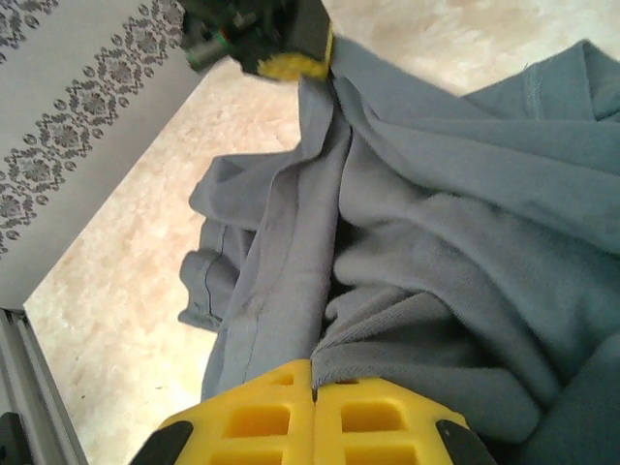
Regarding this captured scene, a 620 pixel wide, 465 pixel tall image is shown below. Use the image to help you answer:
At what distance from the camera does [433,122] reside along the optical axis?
20.9 centimetres

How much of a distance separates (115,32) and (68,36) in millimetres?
60

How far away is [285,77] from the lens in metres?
0.280

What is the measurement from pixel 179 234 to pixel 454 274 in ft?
1.015

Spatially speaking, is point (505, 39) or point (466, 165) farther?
point (505, 39)

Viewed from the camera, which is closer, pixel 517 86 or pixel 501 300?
pixel 501 300

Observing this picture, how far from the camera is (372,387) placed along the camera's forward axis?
75 mm

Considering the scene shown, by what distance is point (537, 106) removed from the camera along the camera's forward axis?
0.750 feet

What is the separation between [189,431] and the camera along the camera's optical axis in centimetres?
6.1

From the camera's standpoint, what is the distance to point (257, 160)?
0.343 metres

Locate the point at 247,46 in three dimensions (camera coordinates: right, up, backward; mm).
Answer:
(-39, 118, -235)

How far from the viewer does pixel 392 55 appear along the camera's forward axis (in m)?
0.350

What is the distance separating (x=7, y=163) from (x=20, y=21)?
0.171 metres

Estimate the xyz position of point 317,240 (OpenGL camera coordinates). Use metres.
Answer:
(0.004, -0.002, -0.212)

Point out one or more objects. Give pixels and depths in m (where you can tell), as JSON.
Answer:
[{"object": "t-shirt", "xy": [435, 222]}, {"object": "worktop", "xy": [116, 320], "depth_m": 0.362}]

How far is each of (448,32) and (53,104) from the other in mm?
488

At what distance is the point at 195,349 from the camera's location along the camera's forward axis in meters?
0.292

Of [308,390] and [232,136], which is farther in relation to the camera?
[232,136]
